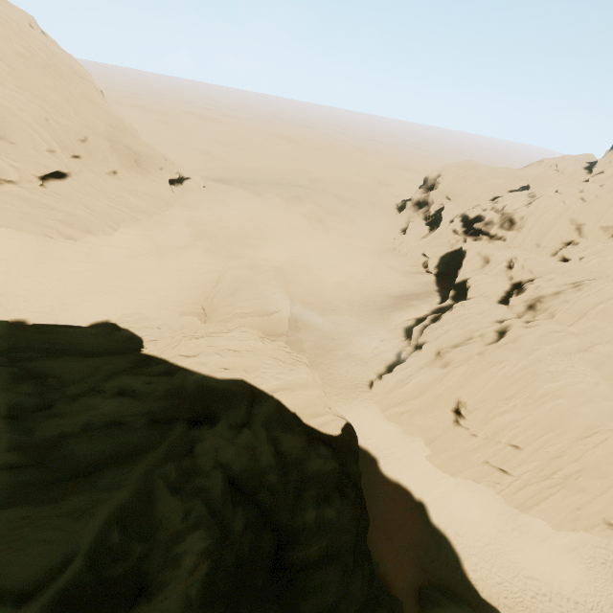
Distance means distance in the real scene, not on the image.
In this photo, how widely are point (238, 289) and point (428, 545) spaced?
25875 mm

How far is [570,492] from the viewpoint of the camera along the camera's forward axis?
80.5 ft

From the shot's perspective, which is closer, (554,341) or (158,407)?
(158,407)

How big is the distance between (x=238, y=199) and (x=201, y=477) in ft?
146

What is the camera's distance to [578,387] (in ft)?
73.5

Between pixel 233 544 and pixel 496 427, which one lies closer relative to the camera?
pixel 233 544

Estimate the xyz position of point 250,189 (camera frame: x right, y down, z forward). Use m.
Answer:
(-10.12, -21.19, 55.34)

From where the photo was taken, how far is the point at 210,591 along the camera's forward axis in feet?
29.1

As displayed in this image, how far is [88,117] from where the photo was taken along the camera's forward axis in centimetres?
3659

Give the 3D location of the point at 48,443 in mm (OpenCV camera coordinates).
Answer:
(-9508, 5062, 11289)

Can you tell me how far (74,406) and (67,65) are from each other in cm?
4309

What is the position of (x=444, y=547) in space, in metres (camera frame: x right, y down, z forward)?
(10.16, 17.68, 22.50)

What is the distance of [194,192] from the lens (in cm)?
4712

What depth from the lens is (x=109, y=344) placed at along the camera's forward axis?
58.9 ft

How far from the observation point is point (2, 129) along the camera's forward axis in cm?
2917

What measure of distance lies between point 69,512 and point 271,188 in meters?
59.6

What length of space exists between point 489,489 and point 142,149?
53328 mm

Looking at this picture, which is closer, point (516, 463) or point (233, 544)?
point (233, 544)

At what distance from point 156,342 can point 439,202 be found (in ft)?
215

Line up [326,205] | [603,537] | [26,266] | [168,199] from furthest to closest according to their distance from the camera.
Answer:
[326,205]
[168,199]
[26,266]
[603,537]

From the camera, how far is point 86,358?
1555 cm

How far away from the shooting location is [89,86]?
121 feet

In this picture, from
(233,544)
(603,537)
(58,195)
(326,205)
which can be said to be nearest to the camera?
(233,544)
